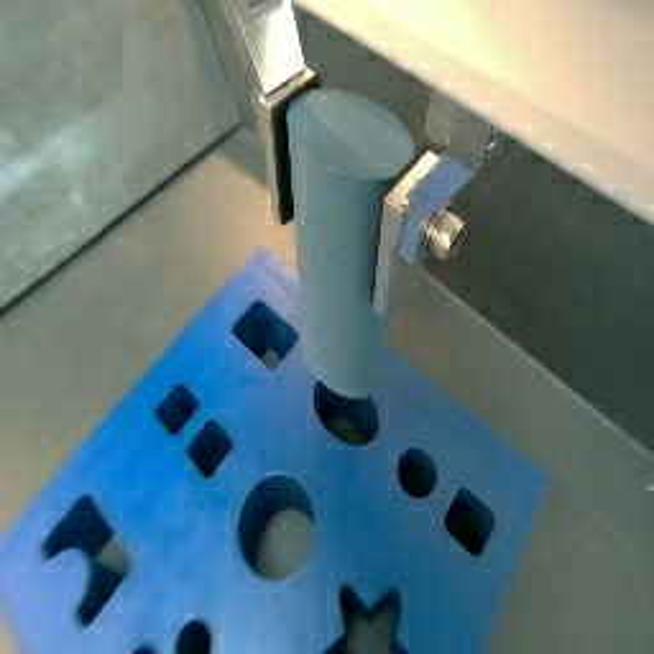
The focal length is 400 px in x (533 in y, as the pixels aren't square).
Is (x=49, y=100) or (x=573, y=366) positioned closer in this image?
(x=573, y=366)

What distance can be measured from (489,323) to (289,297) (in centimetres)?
16.7

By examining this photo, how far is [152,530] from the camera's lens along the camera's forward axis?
0.22 metres

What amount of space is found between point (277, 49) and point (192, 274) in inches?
10.69

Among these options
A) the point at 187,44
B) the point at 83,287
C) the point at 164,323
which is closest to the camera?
the point at 164,323

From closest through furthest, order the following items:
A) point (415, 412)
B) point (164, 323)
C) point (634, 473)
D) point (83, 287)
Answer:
point (415, 412) < point (634, 473) < point (164, 323) < point (83, 287)

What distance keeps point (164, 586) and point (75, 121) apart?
0.36m

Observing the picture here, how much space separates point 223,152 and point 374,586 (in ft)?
1.25

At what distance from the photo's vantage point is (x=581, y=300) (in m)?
0.27

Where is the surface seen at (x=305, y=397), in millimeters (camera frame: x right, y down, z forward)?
(-9, 34, 255)

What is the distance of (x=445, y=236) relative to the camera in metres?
0.11

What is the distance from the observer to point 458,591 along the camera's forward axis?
20.0 cm

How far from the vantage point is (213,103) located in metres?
0.46

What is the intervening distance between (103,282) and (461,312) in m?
0.33

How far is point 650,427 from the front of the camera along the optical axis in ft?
0.88

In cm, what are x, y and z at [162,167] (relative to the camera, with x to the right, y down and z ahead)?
(-17.2, -13.1, 43.3)

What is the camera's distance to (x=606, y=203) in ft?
0.79

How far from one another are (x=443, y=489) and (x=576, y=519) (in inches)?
4.20

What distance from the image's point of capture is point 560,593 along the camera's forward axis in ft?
0.79

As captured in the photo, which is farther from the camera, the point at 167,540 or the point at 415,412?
the point at 415,412

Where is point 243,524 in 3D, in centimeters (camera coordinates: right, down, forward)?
(-4.4, 8.6, 23.0)

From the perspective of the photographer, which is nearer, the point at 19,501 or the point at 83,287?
the point at 19,501

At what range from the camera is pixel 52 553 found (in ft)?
0.75
